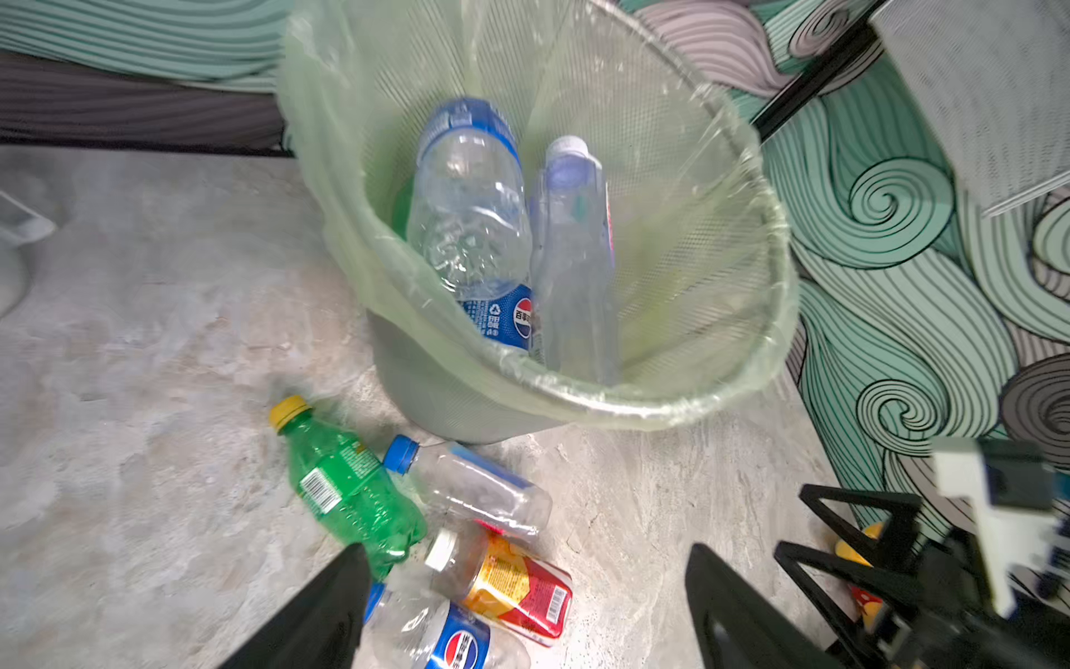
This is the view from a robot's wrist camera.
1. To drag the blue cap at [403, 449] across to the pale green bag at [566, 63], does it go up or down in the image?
up
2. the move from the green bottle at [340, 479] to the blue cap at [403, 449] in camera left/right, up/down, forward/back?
right 1.4 in, up 0.4 in and forward 1.7 in
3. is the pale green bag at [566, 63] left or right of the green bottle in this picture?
right
